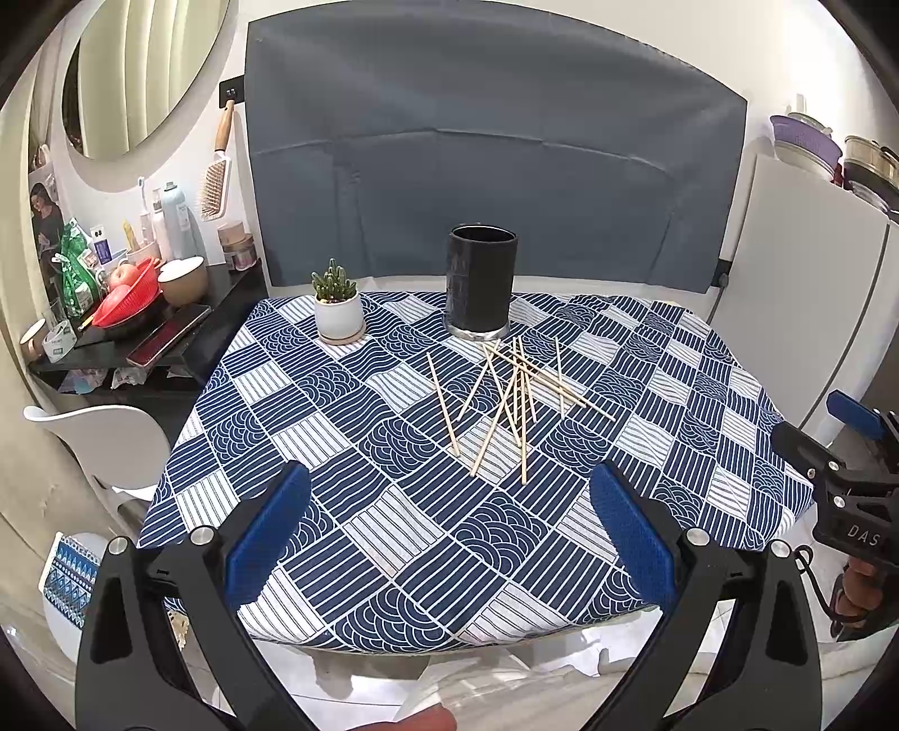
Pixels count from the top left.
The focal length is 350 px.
To bring the tall black cylindrical holder at <482, 252> over to the grey cloth at <398, 122>, does the robot need to move it down or up in the image? Up.
In the robot's view, is the tall black cylindrical holder at <482, 252> narrower than 200 mm? Return a boolean. True
The tall black cylindrical holder at <482, 252> is fixed in place; which horizontal direction should the small plant be shifted to reach it? Right.
Horizontally, relative to the white pot at <338, 321>, is the tall black cylindrical holder at <482, 252> left or right in the picture? Right.
The grey cloth at <398, 122> is the goal: which vertical direction on screen gets the small plant there? Up.
